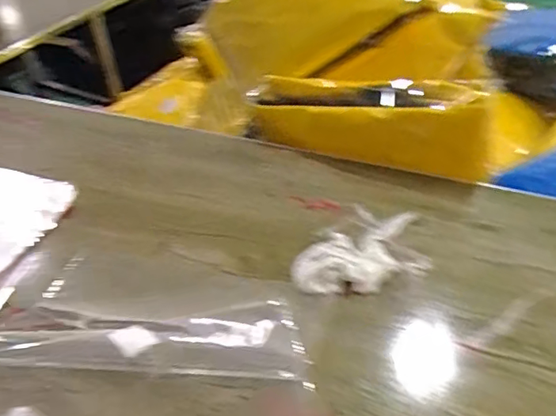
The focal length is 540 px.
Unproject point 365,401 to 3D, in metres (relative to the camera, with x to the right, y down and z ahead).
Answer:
(0.075, 0.167, 0.467)

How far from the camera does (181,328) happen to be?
522mm

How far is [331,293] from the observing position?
0.554 m

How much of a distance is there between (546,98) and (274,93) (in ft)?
1.865

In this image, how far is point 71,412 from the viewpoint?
0.475m

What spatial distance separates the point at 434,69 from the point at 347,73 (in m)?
0.138

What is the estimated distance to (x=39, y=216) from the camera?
2.156 ft

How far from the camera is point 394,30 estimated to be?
81.9cm

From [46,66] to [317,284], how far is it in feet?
6.591

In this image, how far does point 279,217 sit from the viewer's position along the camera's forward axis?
0.666 m

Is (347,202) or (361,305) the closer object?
(361,305)

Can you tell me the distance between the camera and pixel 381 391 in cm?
47.2

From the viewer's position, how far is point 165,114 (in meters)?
1.155

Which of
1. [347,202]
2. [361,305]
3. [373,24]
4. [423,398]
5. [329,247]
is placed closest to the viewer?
[423,398]

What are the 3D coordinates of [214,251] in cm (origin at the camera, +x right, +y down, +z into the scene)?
(-7.4, 5.1, 62.5)

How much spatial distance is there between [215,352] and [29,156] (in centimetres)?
55.2

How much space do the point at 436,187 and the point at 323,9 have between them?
1.137 ft

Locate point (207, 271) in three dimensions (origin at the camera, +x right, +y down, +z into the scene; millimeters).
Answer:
(-78, 70, 598)

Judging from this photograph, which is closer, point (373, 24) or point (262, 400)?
point (262, 400)

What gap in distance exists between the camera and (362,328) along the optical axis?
52.0 centimetres

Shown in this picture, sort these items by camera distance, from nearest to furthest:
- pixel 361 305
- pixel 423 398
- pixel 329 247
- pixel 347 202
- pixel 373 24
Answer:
pixel 423 398 < pixel 361 305 < pixel 329 247 < pixel 347 202 < pixel 373 24

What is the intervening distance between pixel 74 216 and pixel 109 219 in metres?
0.048

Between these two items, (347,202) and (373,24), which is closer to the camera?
(347,202)
